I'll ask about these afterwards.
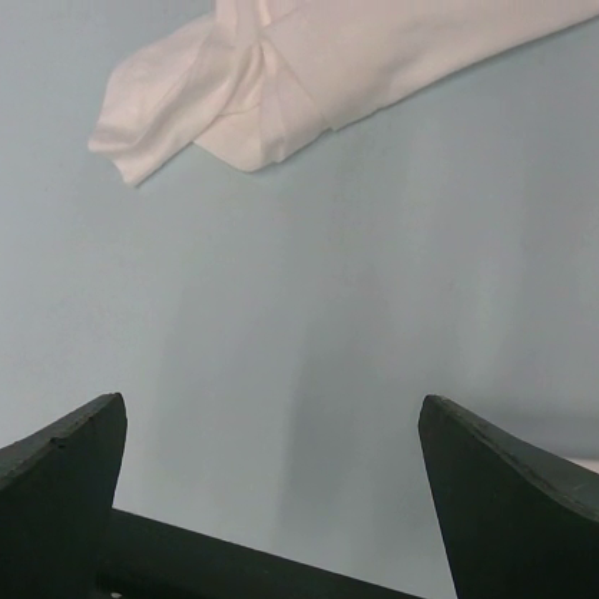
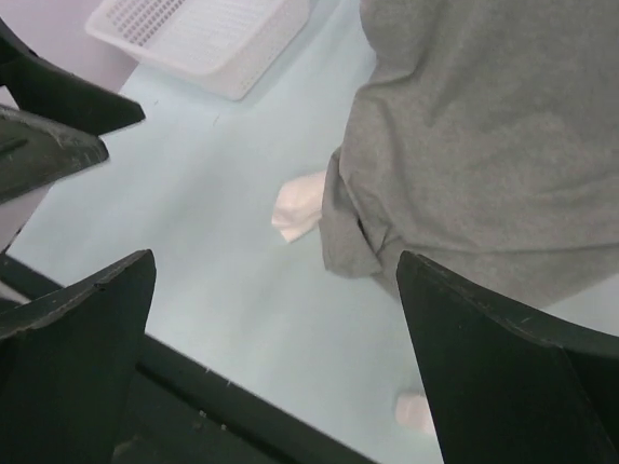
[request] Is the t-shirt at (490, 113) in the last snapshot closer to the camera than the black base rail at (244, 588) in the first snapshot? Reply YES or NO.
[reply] NO
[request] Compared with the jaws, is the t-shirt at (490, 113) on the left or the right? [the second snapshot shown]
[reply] right
